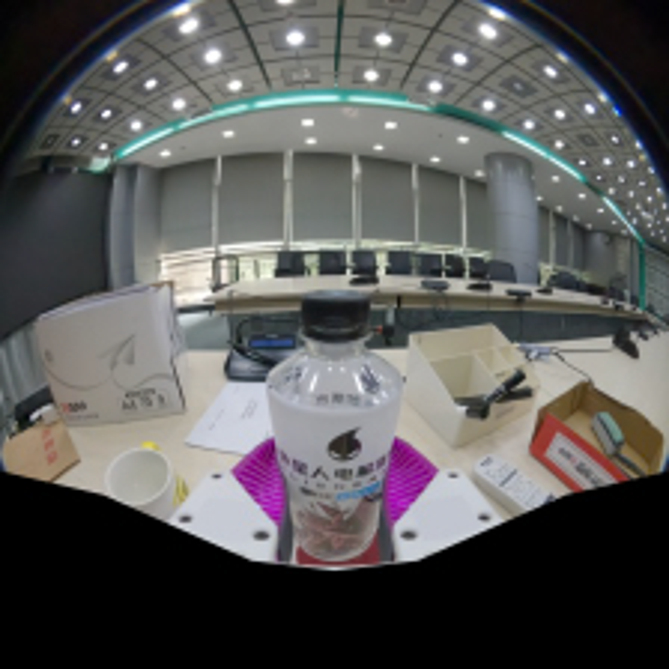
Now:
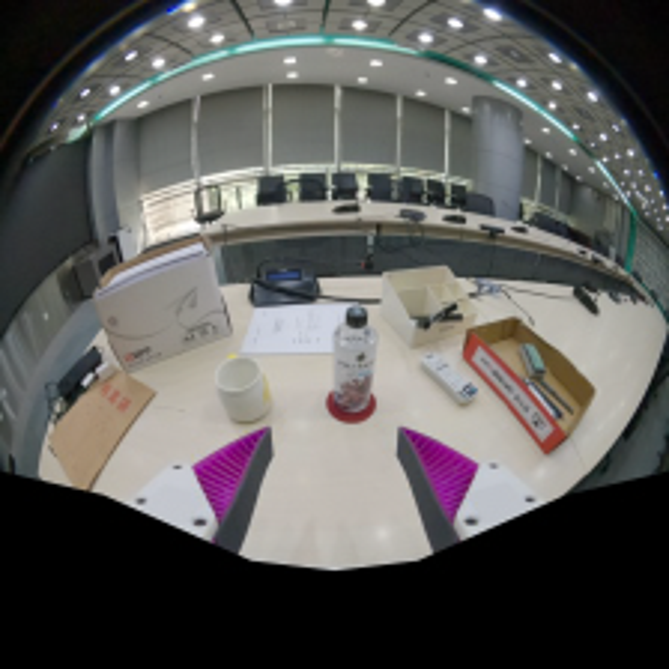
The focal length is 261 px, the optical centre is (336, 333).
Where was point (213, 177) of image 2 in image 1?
[232, 247]
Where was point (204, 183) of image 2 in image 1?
[223, 252]
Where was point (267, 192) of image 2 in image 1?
[285, 267]
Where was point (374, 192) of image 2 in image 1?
[393, 269]
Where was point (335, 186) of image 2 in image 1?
[355, 264]
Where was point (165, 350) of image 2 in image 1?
[102, 413]
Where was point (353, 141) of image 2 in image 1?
[372, 216]
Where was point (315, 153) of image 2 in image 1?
[334, 229]
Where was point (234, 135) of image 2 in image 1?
[254, 204]
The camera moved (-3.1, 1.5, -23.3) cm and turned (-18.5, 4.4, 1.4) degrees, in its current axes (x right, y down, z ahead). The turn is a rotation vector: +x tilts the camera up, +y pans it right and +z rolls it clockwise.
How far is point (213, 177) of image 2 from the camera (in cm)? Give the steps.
Match in image 1: (232, 247)
Lens distortion: too large to triangulate
Estimated depth ~ 384.0 cm
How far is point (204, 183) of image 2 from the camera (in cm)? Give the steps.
Match in image 1: (223, 252)
Lens distortion: too large to triangulate
Estimated depth ~ 385.2 cm
